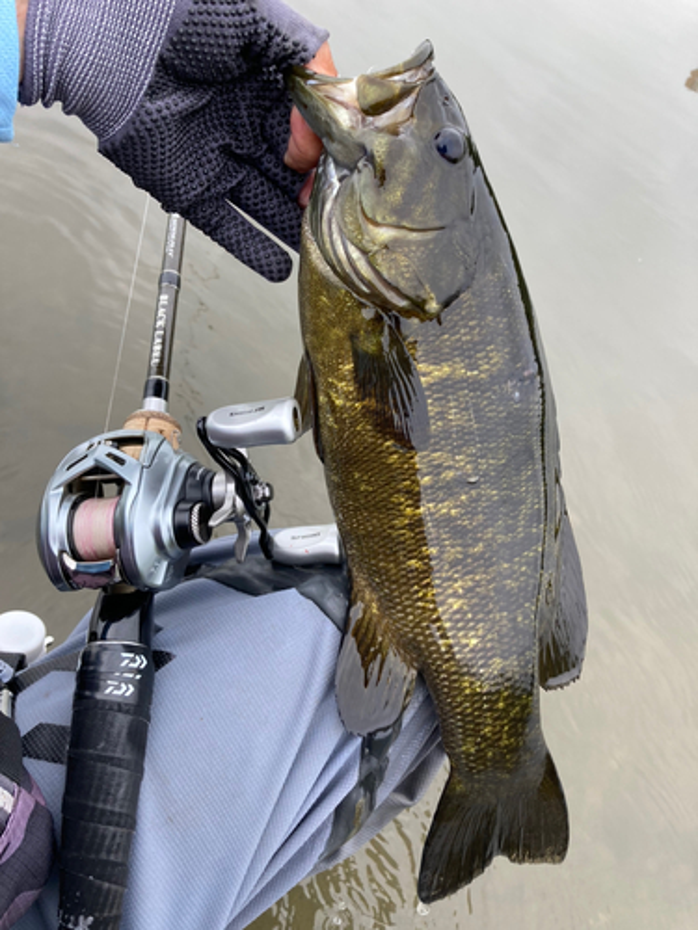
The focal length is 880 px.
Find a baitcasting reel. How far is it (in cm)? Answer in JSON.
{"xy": [162, 499], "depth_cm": 34.1}
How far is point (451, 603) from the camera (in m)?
0.365
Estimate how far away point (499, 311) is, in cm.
35.8
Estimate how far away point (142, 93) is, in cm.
37.7
